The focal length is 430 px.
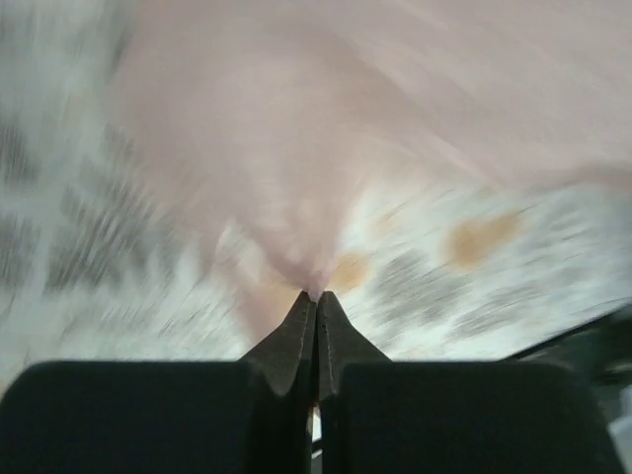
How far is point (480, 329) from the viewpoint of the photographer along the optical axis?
34.6 centimetres

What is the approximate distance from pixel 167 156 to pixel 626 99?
39.7cm

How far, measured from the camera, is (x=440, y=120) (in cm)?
30.9

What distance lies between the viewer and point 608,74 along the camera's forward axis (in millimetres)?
363

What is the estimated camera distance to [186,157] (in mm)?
244

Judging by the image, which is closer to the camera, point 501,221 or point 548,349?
point 501,221

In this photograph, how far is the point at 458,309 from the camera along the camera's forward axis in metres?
0.334

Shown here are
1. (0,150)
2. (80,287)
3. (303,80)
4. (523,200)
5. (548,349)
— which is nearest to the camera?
(0,150)

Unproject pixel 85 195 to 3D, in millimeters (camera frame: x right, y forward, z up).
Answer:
(-122, 227, 22)

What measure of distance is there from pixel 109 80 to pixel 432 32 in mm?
212

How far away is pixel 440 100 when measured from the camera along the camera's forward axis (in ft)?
1.009

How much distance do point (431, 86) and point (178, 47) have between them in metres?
0.172

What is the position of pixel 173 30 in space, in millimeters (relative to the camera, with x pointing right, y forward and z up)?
(-78, 233, 113)

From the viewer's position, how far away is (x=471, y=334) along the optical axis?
34.3 centimetres

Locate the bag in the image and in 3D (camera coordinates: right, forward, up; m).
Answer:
[419,99], at (0.074, 0.301, 0.098)

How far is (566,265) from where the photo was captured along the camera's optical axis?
376 mm

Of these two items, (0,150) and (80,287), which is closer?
(0,150)

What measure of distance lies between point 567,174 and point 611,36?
124mm
